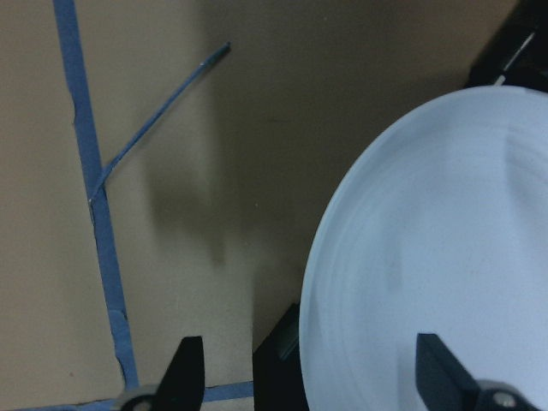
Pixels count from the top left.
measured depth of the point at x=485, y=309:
205 millimetres.
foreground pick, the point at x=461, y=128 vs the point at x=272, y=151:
The point at x=461, y=128.
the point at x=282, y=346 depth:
212 millimetres.
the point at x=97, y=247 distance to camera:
209 millimetres.
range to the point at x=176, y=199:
208 millimetres.
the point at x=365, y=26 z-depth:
199 millimetres.
